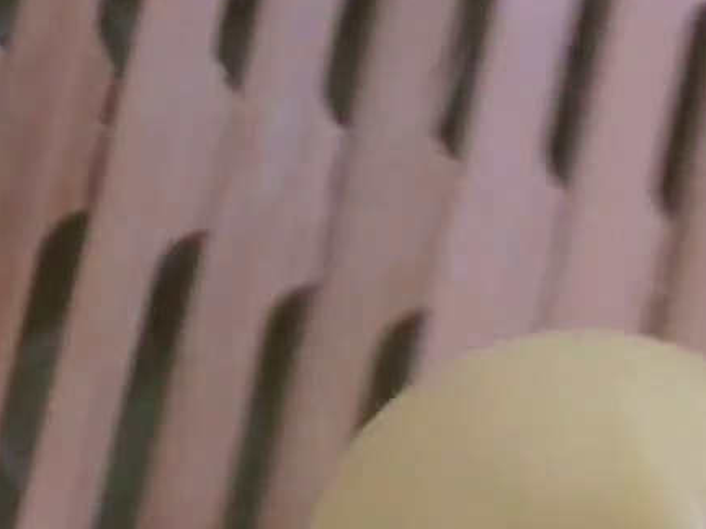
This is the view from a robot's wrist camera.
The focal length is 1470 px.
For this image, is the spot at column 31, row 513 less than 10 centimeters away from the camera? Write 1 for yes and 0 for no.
0
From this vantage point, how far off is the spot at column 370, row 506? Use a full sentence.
The camera is separated from the spot at column 370, row 506 by 12.7 centimeters.
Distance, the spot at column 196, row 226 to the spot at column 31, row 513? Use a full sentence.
The segment joining the spot at column 196, row 226 and the spot at column 31, row 513 has a length of 4.1 centimeters.
